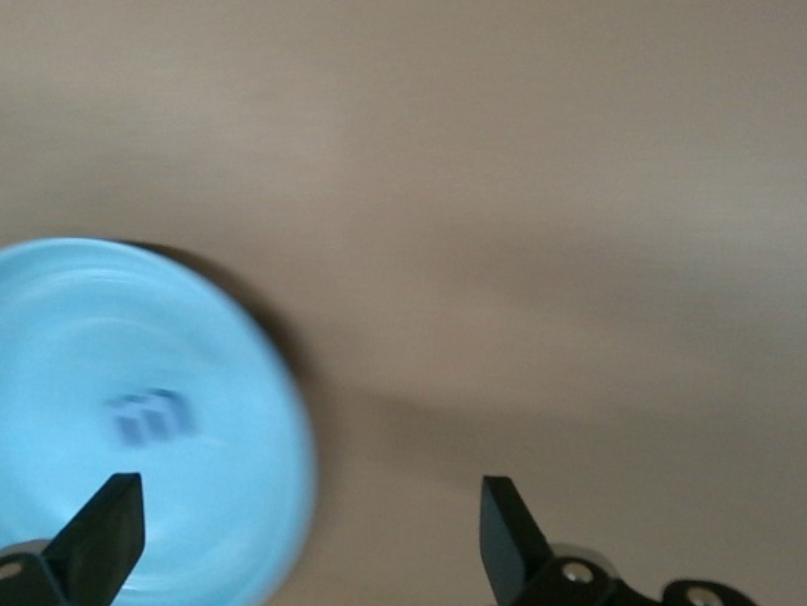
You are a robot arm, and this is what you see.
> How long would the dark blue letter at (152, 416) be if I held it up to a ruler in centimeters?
3.8 centimetres
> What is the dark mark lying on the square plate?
The plate is round, not square, and the dark mark on it looks like a blurry blue letter M.
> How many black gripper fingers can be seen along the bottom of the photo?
There are two black gripper fingers.
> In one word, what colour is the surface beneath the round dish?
Brown
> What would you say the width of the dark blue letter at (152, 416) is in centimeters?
2.4 centimetres
